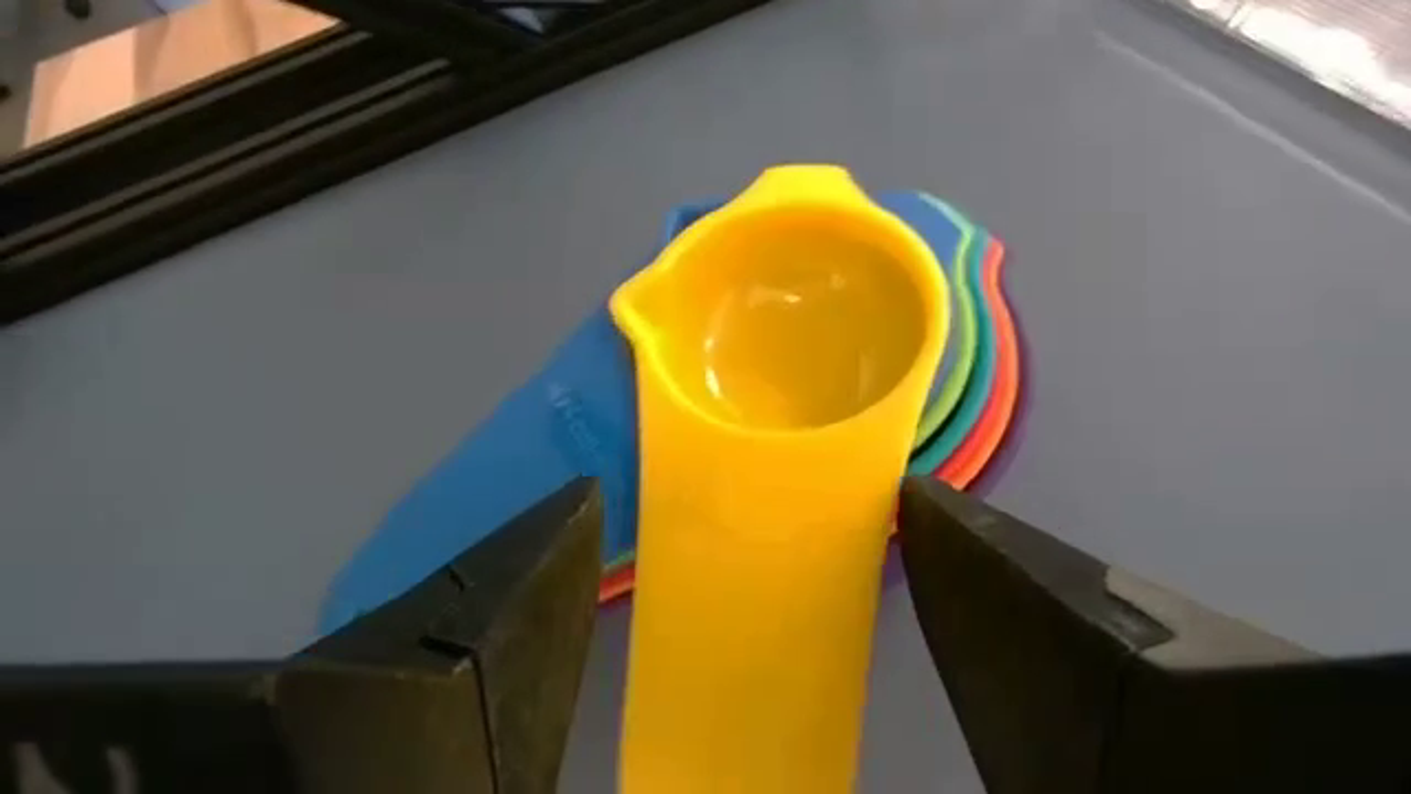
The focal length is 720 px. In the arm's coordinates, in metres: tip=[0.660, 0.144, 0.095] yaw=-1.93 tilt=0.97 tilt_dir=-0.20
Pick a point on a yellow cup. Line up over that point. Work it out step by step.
Yellow cup: at (785, 351)
Going straight down, the gripper lands at: (774, 525)
Gap right in the image ≈ 0.003 m
Gap up in the image ≈ 0.037 m
Image right, in the arm's axes = (cos(yaw), sin(yaw)) = (cos(-1.93), sin(-1.93)) = (-0.352, -0.936)
Image up, in the arm's axes = (-sin(yaw), cos(yaw)) = (0.936, -0.352)
Move = gap right · image right + gap up · image up = 0.003 · (-0.352, -0.936) + 0.037 · (0.936, -0.352) = (0.034, -0.016) m
New position = tip + move = (0.660, 0.144) + (0.034, -0.016) = (0.694, 0.128) m
Length of the move = √(0.034² + (-0.016)²) = 0.038 m
Lined up before the move (within 0.02 m)? 0.038 ≥ 0.02, so no
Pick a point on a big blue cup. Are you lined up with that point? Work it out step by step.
Big blue cup: at (497, 477)
Going straight down, the gripper lands at: (774, 525)
Gap right in the image ≈ -0.053 m
Gap up in the image ≈ 0.019 m
Image right, in the arm's axes = (cos(yaw), sin(yaw)) = (cos(-1.93), sin(-1.93)) = (-0.352, -0.936)
Image up, in the arm's axes = (-sin(yaw), cos(yaw)) = (0.936, -0.352)
Move = gap right · image right + gap up · image up = -0.053 · (-0.352, -0.936) + 0.019 · (0.936, -0.352) = (0.036, 0.043) m
New position = tip + move = (0.660, 0.144) + (0.036, 0.043) = (0.696, 0.187) m
Length of the move = √(0.036² + 0.043²) = 0.056 m
Lined up (within 0.02 m)? 0.056 ≥ 0.02, so no
